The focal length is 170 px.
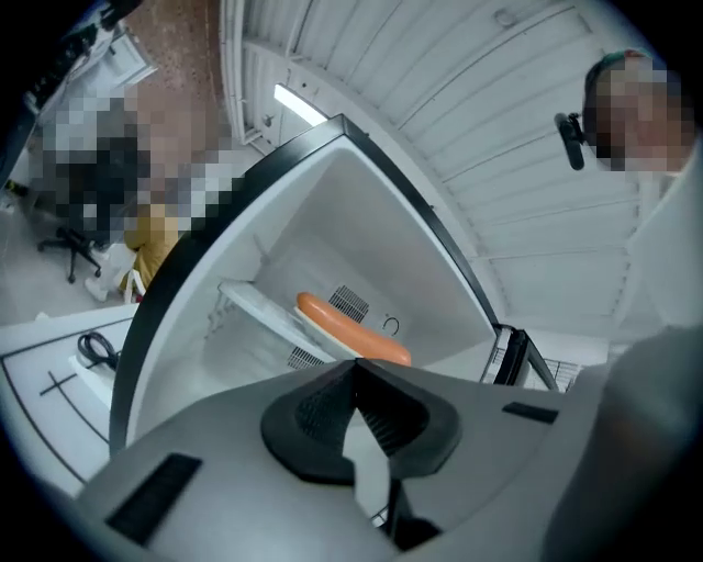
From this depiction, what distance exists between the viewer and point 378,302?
0.363 metres

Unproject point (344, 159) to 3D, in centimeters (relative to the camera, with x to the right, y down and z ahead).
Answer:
(-0.8, -10.4, 12.5)

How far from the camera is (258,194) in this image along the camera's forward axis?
3.62 inches

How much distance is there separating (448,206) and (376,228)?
1832 millimetres

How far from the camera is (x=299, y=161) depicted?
0.102 m

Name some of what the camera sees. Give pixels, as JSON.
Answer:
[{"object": "food", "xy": [352, 328]}]

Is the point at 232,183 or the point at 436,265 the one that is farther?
the point at 436,265

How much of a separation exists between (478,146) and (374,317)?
1749 millimetres

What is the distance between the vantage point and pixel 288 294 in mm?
285

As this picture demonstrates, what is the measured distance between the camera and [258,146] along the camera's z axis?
2.368 meters

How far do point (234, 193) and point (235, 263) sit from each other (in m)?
0.056

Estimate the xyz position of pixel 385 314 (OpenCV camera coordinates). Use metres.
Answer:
(0.073, 0.080, 0.372)

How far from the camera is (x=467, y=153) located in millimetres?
1116

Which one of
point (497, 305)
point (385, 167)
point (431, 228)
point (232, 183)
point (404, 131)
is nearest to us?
point (232, 183)

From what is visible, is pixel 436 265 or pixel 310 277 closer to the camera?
pixel 436 265

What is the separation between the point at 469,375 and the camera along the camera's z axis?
223 millimetres

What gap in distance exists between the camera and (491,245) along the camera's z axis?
1.748 metres

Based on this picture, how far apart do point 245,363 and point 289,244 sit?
236 millimetres
